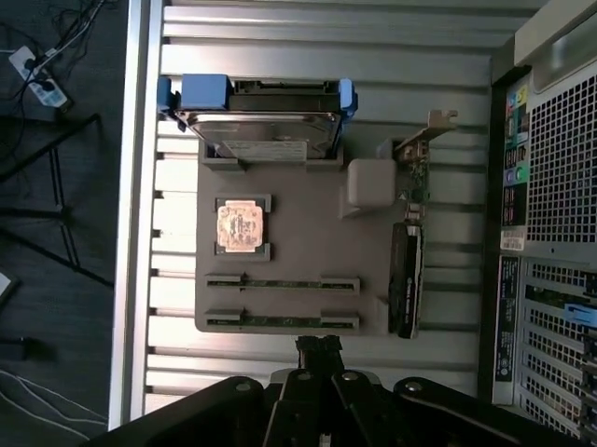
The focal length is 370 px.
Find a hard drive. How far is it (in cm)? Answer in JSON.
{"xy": [252, 121], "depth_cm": 22.2}
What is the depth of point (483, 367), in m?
0.35
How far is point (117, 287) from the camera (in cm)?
37.3
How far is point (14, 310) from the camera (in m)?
1.23
